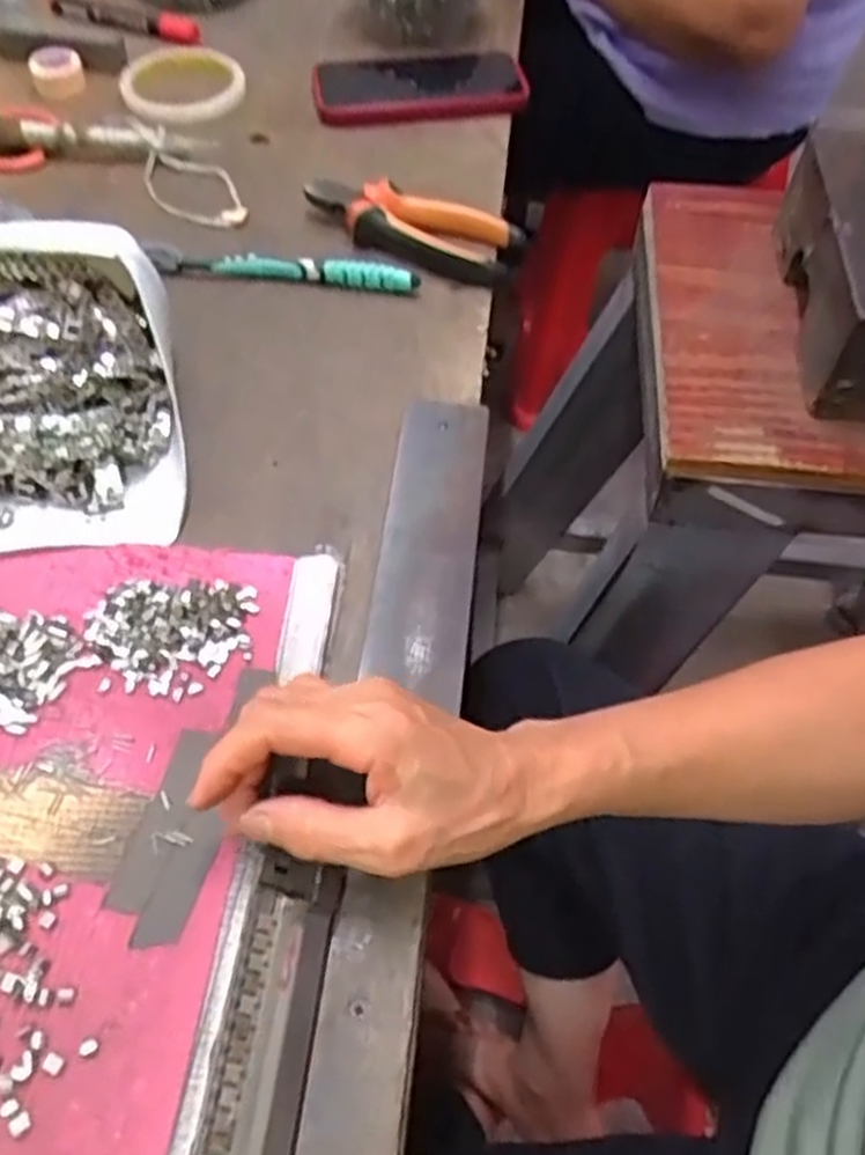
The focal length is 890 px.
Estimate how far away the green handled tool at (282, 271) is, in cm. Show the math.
Edges: (147, 256), (421, 280)
Real span parallel to the image plane ≈ 18.0 cm
Apparent span = sqrt((421 - 147)^2 + (280 - 256)^2) = 275 px
Depth = focal length * real span / apparent span = 890 * 18.0 / 275 = 58.3 cm
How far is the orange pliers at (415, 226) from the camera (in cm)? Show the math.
Edges: (304, 188), (520, 260)
Real span parallel to the image plane ≈ 15.4 cm
Apparent span = sqrt((520 - 304)^2 + (260 - 188)^2) = 228 px
Depth = focal length * real span / apparent span = 890 * 15.4 / 228 = 60.1 cm
